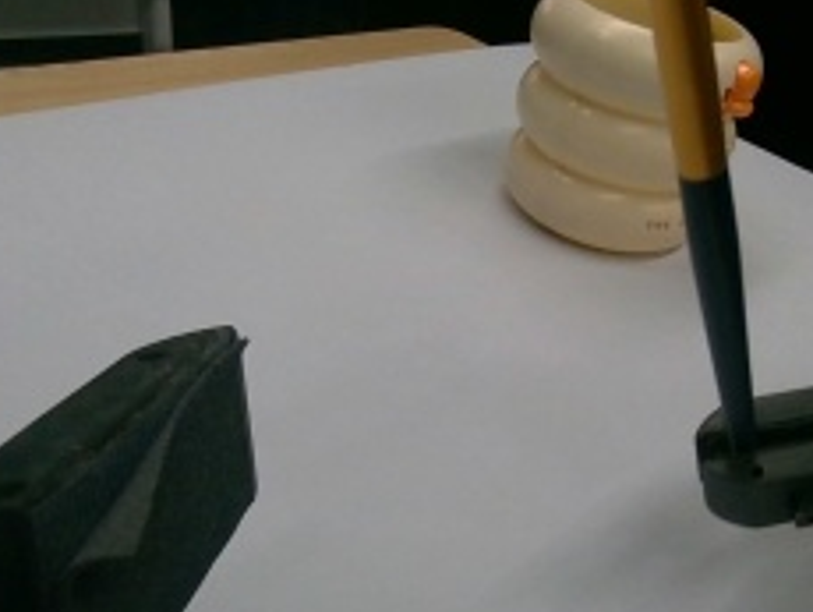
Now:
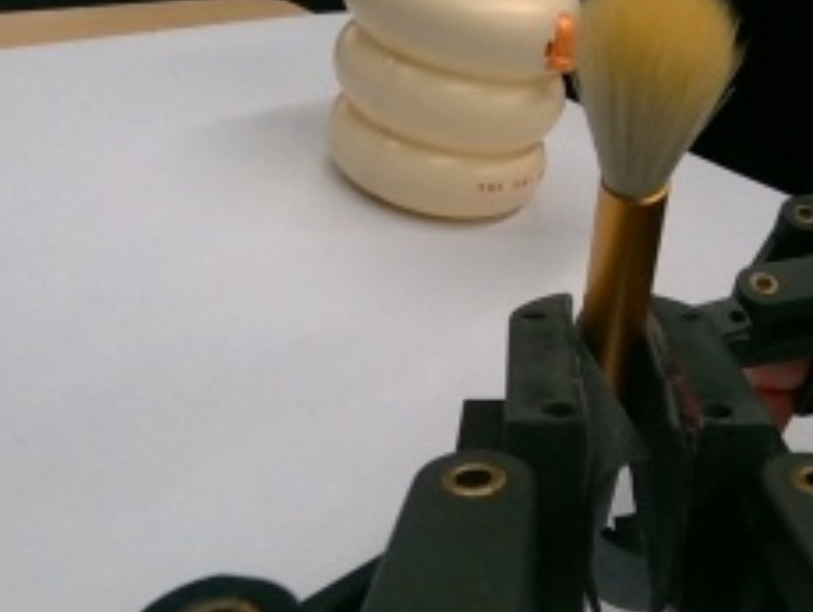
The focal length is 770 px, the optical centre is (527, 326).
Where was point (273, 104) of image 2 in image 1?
[452, 135]
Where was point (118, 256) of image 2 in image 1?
[320, 276]
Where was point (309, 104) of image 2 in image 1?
[485, 135]
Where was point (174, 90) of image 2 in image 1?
[366, 121]
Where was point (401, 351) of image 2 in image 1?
[569, 380]
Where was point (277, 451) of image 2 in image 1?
[458, 467]
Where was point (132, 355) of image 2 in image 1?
[333, 368]
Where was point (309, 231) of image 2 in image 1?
[484, 259]
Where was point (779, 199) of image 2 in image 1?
out of view
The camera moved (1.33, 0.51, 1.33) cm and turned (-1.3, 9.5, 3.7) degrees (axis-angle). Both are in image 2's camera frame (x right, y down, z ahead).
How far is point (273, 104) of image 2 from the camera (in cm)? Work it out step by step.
Match in image 1: (452, 135)
Lens distortion: small
With the camera's turn undone = (452, 135) rotated by (1.3, -9.5, -3.7) degrees = (306, 120)
Shift in x = 306 - 273 = 33 px
Pixels from centre = 306 - 527 = -221 px
Depth = (focal length * move right - pixels from centre * move ahead) / shift = (770 * 1.33 - (-221) * 1.33) / 33 = (1024.1 - (-293.93)) / 33 = 1318.03 / 33 = 39.9 cm
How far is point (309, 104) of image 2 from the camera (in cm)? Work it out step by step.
Match in image 1: (485, 135)
Lens distortion: small
With the camera's turn undone = (485, 135) rotated by (1.3, -9.5, -3.7) degrees = (341, 119)
Shift in x = 341 - 309 = 32 px
Pixels from centre = 341 - 527 = -186 px
Depth = (focal length * move right - pixels from centre * move ahead) / shift = (770 * 1.33 - (-186) * 1.33) / 32 = (1024.1 - (-247.38)) / 32 = 1271.48 / 32 = 39.7 cm
